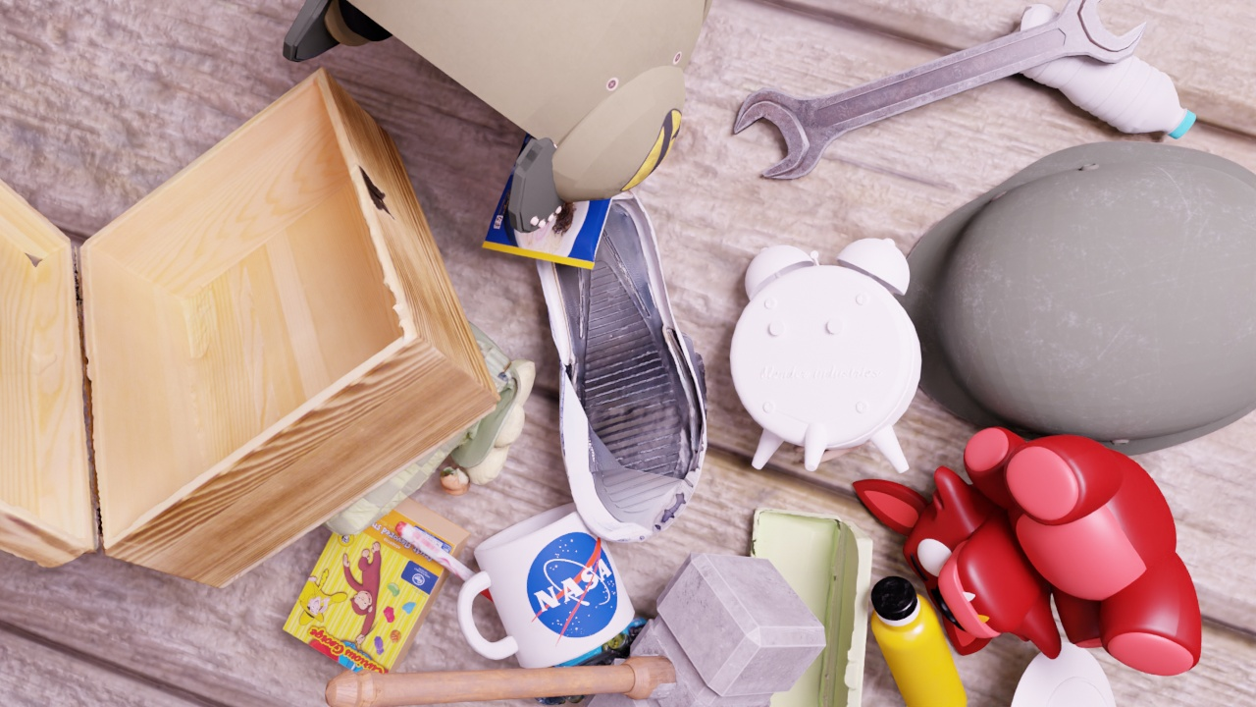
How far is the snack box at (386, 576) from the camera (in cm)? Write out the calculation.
Edge pixels: (419, 502), (335, 661)
Physical span ≈ 14.0 cm
Span in pixels = √((419 − 335)² + (661 − 502)²) = 180 px
Focal length ≈ 900 px
Distance = focal length × physical span / span in pixels = 900 × 14.0 / 180 = 70.0 cm
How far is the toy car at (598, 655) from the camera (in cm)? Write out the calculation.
Edge pixels: (547, 704), (640, 616)
Physical span ≈ 9.7 cm
Span in pixels = √((640 − 547)² + (704 − 616)²) = 128 px
Distance = focal length × physical span / span in pixels = 900 × 9.7 / 128 = 68.2 cm
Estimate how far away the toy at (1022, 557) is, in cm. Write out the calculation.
Edge pixels: (857, 496), (1176, 531)
Physical span ≈ 21.0 cm
Span in pixels = √((1176 − 857)² + (531 − 496)²) = 321 px
Distance = focal length × physical span / span in pixels = 900 × 21.0 / 321 = 58.9 cm
